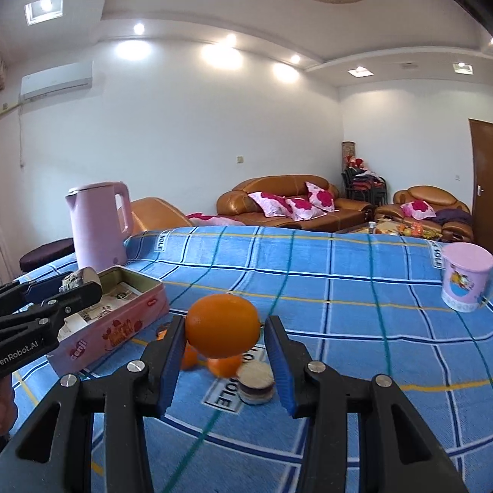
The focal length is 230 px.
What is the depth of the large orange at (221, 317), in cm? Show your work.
Actual span ≈ 3.3 cm
Opposite edges: (220, 293), (225, 358)
Span in the image = √((225 - 220)² + (358 - 293)²) = 65 px
Distance = focal length × actual span / span in the image = 230 × 3.3 / 65 = 11.7 cm
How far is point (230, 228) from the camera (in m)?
0.52
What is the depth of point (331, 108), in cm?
333.0
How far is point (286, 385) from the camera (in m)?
0.07
